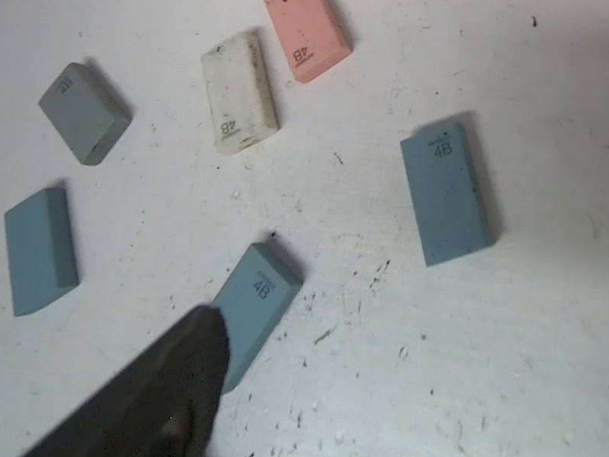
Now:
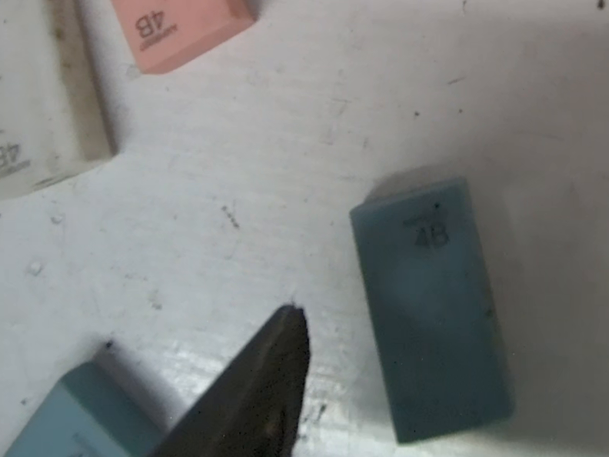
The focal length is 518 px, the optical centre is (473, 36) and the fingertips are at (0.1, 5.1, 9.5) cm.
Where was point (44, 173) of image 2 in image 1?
[247, 134]
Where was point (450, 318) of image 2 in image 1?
[453, 193]
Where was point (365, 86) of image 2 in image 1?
[409, 80]
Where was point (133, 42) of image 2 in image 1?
[291, 65]
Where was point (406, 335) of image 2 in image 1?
[430, 205]
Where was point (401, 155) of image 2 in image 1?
[429, 116]
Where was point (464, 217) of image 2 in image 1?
[461, 139]
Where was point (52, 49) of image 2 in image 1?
[252, 72]
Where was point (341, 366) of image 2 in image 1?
[398, 237]
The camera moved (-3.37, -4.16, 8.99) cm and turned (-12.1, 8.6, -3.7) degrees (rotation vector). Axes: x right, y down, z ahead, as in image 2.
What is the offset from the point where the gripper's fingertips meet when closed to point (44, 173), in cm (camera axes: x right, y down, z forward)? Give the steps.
In image 1: (247, 134)
Lens distortion: small
Corrected for the turn = (247, 134) rotated by (12.1, -8.6, 3.7) degrees = (149, 8)
Shift in y = 8 - 173 = -165 px
Pixels from centre = 8 - 36 = -28 px
Depth = (focal length · move down - pixels from centre · move ahead) / shift = (518 · (-4.16) - (-28) · 8.99) / (-165) = (-2154.88 - (-251.72)) / (-165) = -1903.16 / (-165) = 11.5 cm
Right of the camera ≈ -9.6 cm
Down from the camera ≈ 2.8 cm
Offset = (right, down, depth) - fingertips = (-9.6, 2.8, 11.5) - (0.1, 5.1, 9.5) = (-9.7, -2.3, 2.0) cm
Between the fingers? no
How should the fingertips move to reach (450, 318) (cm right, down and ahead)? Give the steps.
In image 1: (453, 193)
Lens distortion: small
Corrected for the turn = (453, 193) rotated by (12.1, -8.6, 3.7) degrees = (370, 77)
Shift in y = 77 - 318 = -241 px
Pixels from centre = 77 - 36 = 41 px
Depth = (focal length · move down - pixels from centre · move ahead) / shift = (518 · (-4.16) - 41 · 8.99) / (-241) = (-2154.88 - 368.59) / (-241) = -2523.47 / (-241) = 10.5 cm
Right of the camera ≈ -0.5 cm
Down from the camera ≈ 5.3 cm
Offset = (right, down, depth) - fingertips = (-0.5, 5.3, 10.5) - (0.1, 5.1, 9.5) = (-0.6, 0.2, 1.0) cm
Between the fingers? maybe
